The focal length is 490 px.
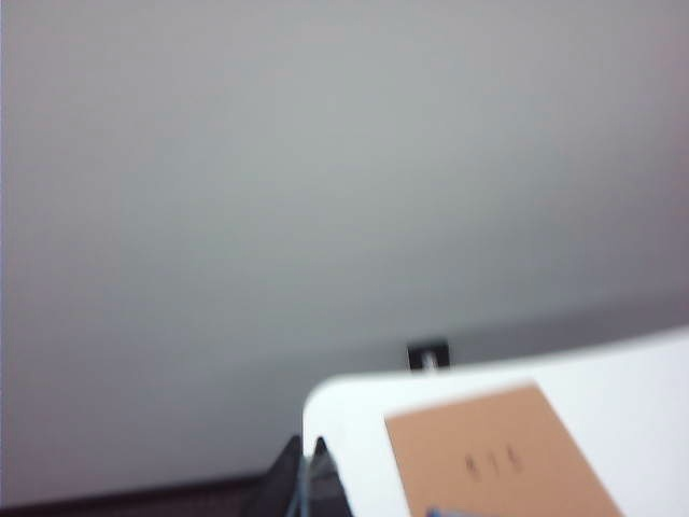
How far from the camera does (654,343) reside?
1.916 feet

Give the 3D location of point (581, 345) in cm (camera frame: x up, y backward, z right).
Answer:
(-18.8, -108.1, 50.2)

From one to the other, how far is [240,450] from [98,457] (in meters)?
0.34

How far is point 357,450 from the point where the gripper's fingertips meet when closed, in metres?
0.47

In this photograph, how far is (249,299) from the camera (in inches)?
37.50

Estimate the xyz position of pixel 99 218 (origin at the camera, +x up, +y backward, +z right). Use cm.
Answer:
(7.0, -82.9, -42.8)

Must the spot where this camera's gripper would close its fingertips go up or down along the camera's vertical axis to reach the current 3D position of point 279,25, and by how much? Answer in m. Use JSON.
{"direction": "up", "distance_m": 0.362}

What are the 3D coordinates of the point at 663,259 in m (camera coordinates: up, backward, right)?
(0.001, -0.965, 0.609)

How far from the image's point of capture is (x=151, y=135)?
75.4 cm

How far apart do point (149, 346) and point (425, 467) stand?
2.310 ft

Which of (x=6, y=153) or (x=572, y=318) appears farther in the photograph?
(x=572, y=318)

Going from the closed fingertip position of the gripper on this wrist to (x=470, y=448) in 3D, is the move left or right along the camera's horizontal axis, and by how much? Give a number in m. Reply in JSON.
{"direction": "right", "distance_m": 0.131}

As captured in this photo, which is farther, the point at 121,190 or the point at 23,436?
the point at 23,436

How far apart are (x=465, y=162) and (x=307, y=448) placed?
52.4 cm

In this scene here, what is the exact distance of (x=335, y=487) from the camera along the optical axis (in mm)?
81

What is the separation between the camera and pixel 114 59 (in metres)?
0.69

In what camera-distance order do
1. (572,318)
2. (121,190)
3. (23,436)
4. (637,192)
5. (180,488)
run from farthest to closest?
(180,488)
(23,436)
(572,318)
(637,192)
(121,190)

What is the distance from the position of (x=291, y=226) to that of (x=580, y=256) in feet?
1.84

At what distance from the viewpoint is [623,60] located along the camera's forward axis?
0.74 m

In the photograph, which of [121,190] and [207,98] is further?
[121,190]

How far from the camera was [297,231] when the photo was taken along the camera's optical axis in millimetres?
874

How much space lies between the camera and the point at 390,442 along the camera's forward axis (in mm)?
530

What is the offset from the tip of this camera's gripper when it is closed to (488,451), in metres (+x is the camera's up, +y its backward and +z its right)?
(-0.158, -0.407, 0.147)

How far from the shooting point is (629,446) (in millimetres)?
485

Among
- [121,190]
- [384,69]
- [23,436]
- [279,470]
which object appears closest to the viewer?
[279,470]

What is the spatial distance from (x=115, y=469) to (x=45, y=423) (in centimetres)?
21.4

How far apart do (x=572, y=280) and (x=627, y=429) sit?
526 mm
